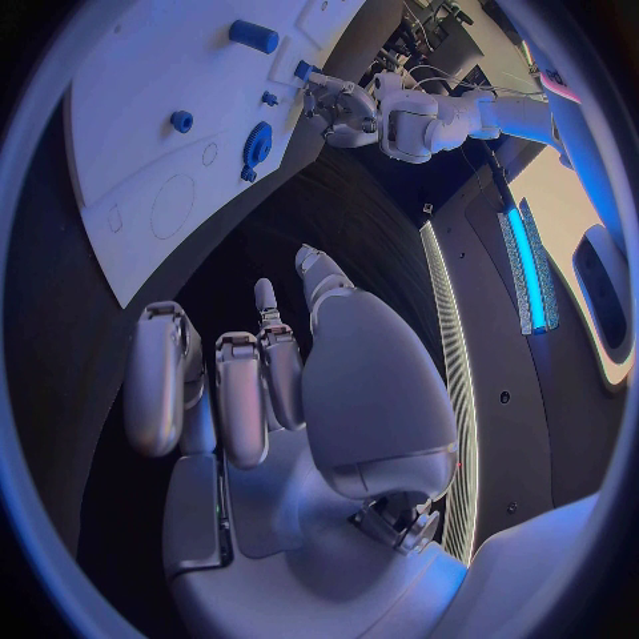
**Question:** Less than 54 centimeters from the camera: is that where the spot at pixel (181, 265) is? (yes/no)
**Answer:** Yes

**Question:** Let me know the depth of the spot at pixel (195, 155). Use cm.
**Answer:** The depth is 12.8 centimeters.

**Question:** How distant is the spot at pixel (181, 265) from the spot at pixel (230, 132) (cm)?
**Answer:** ~16.4 centimeters

